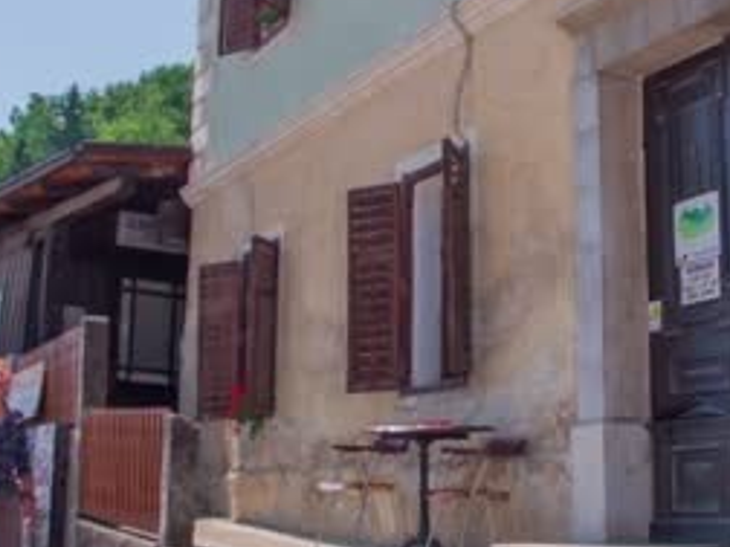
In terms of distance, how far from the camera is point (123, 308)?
16.0 m

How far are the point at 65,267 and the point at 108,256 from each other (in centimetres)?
58

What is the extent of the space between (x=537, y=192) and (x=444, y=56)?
1648 millimetres

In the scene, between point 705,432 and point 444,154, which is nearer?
point 705,432

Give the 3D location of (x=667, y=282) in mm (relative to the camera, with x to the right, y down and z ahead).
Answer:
(1489, 44, 7233)

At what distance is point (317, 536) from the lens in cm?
1044

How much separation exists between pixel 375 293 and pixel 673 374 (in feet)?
9.64

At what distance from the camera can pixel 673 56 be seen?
7215 mm

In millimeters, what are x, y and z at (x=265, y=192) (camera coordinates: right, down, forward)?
(-818, -669, 12276)

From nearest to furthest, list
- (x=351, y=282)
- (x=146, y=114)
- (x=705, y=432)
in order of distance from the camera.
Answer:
(x=705, y=432) → (x=351, y=282) → (x=146, y=114)

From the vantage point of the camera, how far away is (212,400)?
482 inches

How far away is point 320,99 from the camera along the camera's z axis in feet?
36.5

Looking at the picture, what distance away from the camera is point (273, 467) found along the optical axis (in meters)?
11.4

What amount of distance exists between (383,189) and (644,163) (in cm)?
262

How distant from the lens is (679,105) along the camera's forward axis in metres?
7.25

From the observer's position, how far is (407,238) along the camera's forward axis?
9.56 meters

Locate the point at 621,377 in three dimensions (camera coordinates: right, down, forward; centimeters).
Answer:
(126, 51, 724)

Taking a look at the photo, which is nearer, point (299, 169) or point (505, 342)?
point (505, 342)

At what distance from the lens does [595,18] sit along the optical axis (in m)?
7.57

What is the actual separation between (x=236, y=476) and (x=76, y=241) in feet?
14.5

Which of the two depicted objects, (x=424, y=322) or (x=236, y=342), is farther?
(x=236, y=342)

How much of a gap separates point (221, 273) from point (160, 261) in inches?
161

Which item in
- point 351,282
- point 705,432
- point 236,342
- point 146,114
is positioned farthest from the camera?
point 146,114
